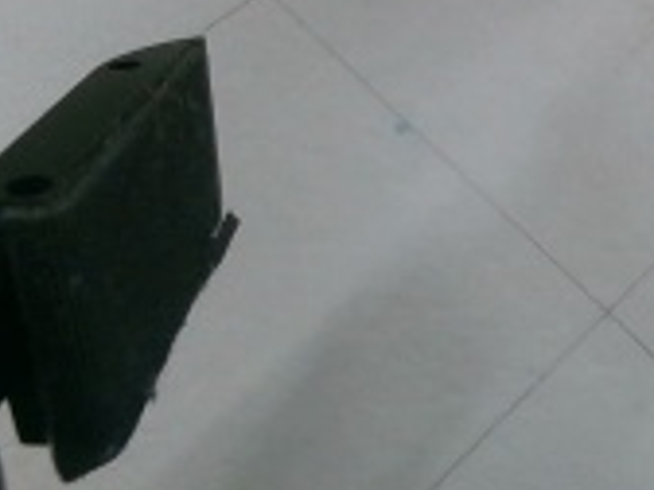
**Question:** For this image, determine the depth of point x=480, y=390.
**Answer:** 136 millimeters

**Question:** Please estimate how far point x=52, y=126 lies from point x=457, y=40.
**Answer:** 95 millimeters

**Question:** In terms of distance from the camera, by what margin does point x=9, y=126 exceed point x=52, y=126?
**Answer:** 74 millimeters

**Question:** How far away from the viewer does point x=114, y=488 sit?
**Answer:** 137 millimeters

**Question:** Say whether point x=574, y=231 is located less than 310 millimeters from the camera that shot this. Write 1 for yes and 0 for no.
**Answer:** 1

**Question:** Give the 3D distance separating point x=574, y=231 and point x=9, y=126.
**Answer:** 104 millimeters

